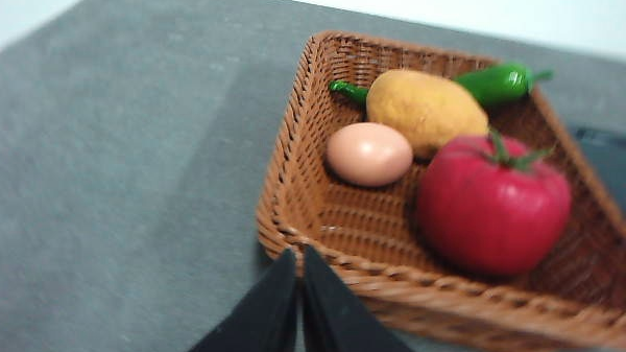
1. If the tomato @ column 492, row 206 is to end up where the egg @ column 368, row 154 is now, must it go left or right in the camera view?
left
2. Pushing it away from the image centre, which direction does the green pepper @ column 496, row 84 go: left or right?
right
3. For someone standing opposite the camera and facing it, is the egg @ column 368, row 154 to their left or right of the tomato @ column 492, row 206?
right
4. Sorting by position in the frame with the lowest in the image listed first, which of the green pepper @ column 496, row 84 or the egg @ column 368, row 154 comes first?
the egg
